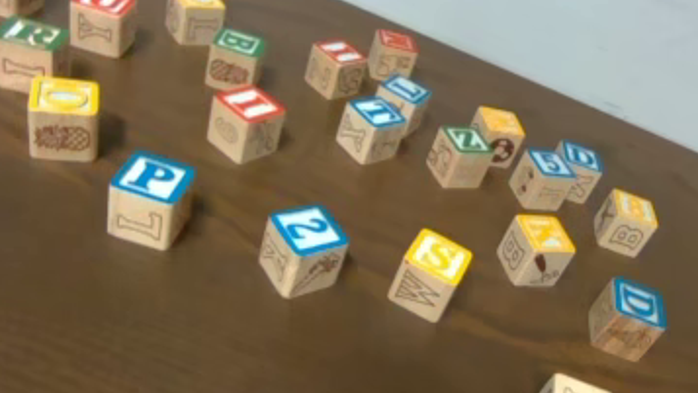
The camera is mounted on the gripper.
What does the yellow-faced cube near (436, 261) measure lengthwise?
41 mm.
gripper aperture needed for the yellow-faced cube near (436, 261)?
28 mm.
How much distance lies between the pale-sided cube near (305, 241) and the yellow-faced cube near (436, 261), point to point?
66 mm.
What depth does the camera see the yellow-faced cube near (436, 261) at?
319 mm.
